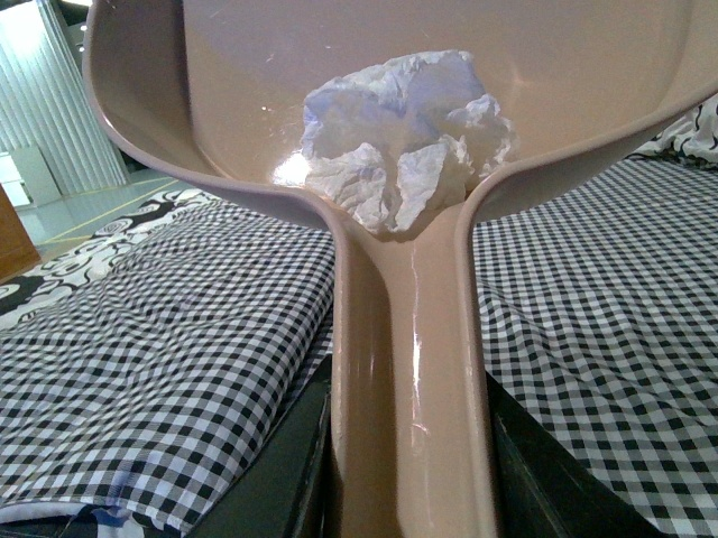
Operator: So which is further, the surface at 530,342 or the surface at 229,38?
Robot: surface at 530,342
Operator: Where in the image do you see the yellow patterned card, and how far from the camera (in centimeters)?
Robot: No yellow patterned card visible
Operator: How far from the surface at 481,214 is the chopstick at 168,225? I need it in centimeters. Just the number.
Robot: Not visible
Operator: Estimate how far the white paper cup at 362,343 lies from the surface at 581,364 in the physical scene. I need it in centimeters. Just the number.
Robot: Can't see any white paper cup
